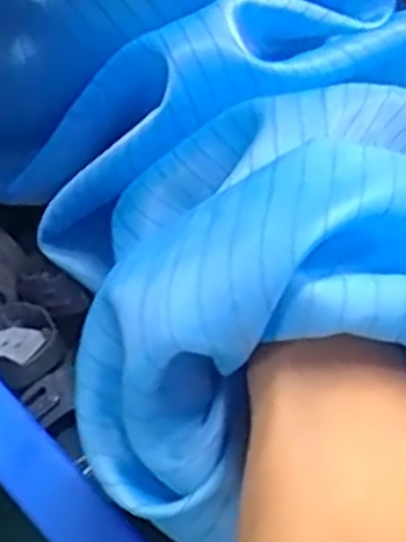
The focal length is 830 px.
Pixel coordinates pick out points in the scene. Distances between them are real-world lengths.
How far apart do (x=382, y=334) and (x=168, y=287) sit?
0.037 m

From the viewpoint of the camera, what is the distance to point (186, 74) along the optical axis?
207mm

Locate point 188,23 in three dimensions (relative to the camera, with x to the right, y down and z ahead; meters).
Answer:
(-0.003, -0.059, 0.208)

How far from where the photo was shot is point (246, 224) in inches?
5.47

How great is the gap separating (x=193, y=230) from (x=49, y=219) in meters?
0.111

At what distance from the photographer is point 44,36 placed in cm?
22.8

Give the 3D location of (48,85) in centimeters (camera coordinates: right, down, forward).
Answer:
(-4.2, -5.1, 24.2)

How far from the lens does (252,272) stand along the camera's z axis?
13.1 cm

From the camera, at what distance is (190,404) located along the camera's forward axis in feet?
0.524

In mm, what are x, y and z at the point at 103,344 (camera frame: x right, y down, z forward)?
(-17, 13, 151)

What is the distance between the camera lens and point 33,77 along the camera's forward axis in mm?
241

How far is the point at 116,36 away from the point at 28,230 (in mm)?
80

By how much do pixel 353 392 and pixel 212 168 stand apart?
0.234 feet

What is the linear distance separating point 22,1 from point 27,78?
24 millimetres

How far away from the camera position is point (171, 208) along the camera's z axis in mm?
200

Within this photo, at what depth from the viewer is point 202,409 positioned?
6.35 inches

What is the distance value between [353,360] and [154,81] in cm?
10.1

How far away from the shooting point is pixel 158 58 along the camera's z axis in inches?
8.25
